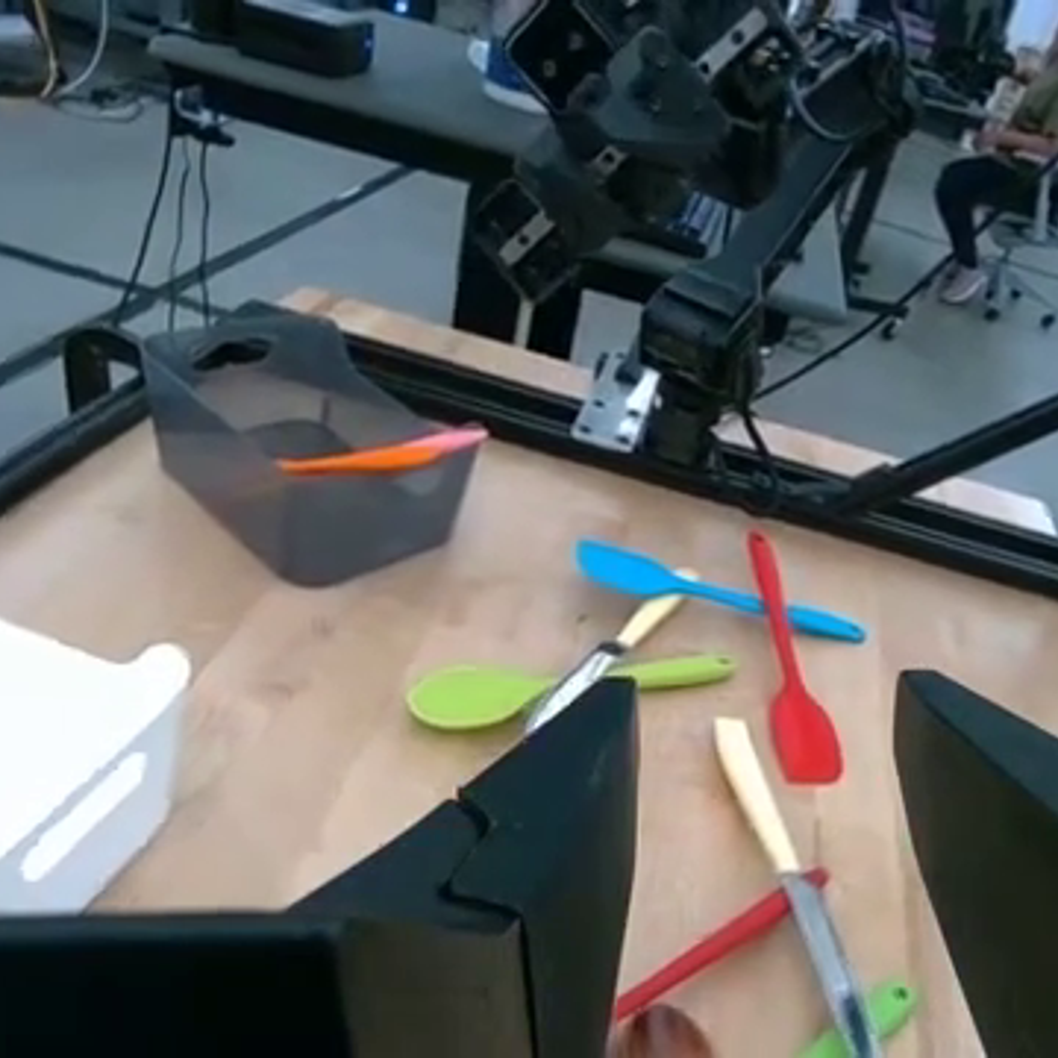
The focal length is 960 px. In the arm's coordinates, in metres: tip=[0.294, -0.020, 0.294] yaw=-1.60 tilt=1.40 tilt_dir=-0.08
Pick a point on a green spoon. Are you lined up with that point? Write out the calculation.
Green spoon: pixel (471, 695)
Going straight down, the gripper lands: below the image
Offset right in the image ≈ -0.044 m
Offset up in the image ≈ 0.311 m
Image right, in the arm's axes = (cos(yaw), sin(yaw)) = (cos(-1.60), sin(-1.60)) = (-0.029, -1.000)
Image up, in the arm's axes = (-sin(yaw), cos(yaw)) = (1.000, -0.029)
Move = offset right × image right + offset up × image up = -0.044 × (-0.029, -1.000) + 0.311 × (1.000, -0.029) = (0.312, 0.035) m
Goal = tip + move = (0.294, -0.020) + (0.312, 0.035) = (0.606, 0.015) m
Length of the move = √(0.312² + 0.035²) = 0.314 m
Lined up (within 0.02 m)? 0.314 ≥ 0.02, so no
